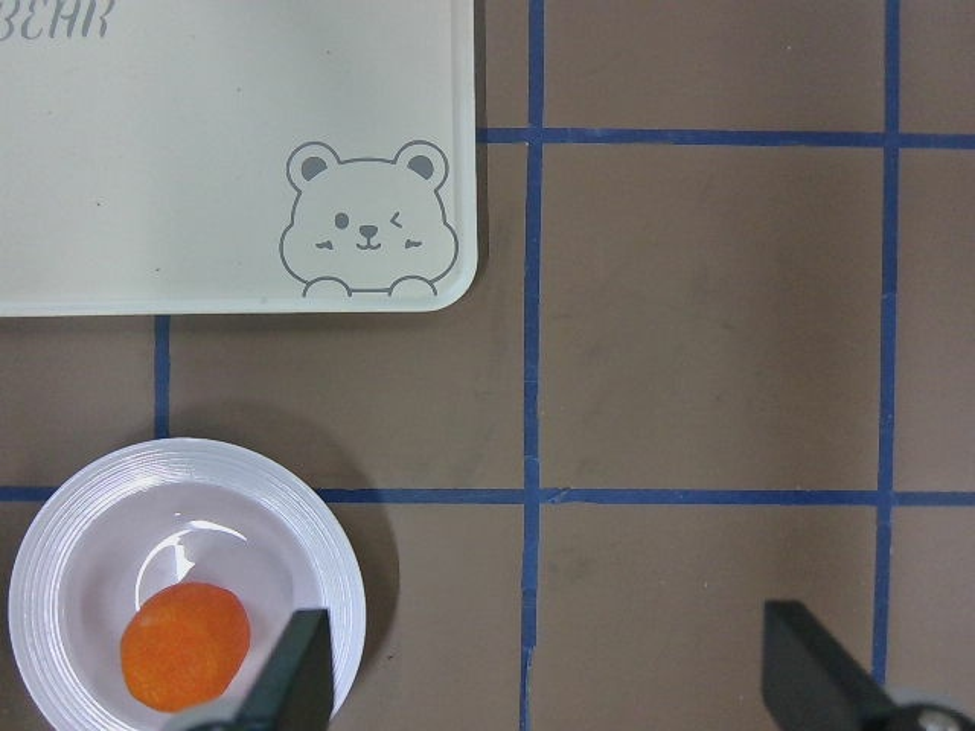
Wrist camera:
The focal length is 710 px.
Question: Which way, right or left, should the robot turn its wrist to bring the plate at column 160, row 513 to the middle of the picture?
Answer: left

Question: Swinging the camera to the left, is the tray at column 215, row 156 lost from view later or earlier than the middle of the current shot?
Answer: later

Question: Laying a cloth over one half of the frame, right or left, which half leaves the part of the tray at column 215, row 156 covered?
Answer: left

